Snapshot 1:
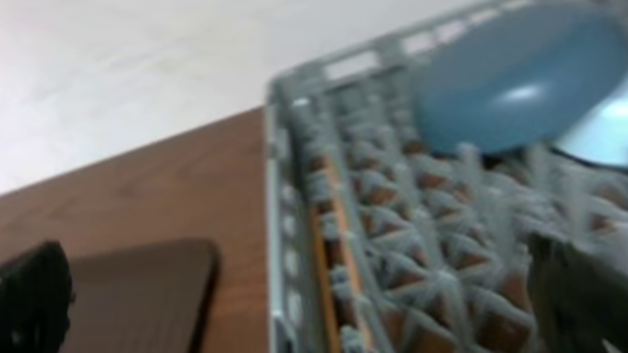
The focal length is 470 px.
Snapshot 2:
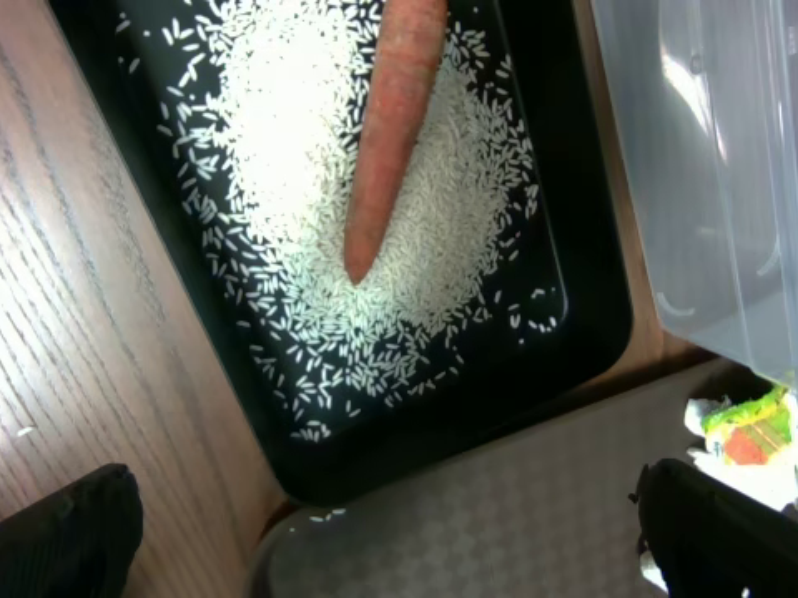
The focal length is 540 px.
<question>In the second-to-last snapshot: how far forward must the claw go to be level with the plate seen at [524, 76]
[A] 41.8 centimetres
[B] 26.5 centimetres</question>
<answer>[B] 26.5 centimetres</answer>
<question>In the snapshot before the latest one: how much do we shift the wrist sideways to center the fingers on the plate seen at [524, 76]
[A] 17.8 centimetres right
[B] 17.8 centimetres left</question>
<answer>[A] 17.8 centimetres right</answer>
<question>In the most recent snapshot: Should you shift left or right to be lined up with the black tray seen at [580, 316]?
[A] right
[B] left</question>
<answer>[A] right</answer>
